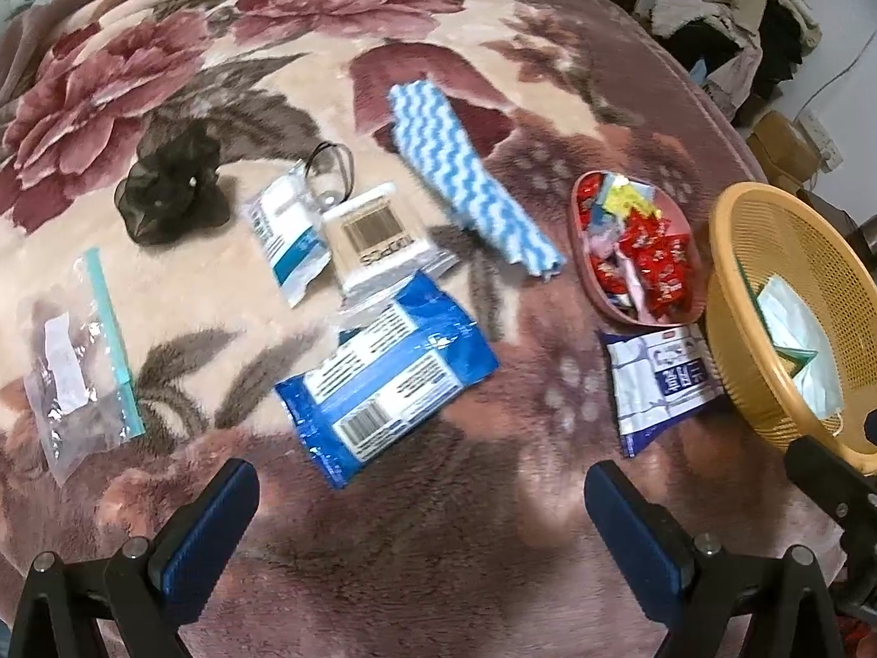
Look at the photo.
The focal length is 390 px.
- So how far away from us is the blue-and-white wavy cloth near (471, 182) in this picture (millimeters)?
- That's 261 mm.
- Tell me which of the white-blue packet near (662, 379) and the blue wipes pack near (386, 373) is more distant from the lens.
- It's the white-blue packet.
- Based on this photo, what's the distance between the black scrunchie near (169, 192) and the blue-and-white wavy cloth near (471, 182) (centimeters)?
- They're about 22 cm apart.
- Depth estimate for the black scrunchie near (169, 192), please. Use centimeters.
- Depth: 23 cm.
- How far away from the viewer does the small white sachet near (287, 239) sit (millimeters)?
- About 246 mm from the camera.
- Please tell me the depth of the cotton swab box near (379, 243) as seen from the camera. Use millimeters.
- 258 mm, roughly.
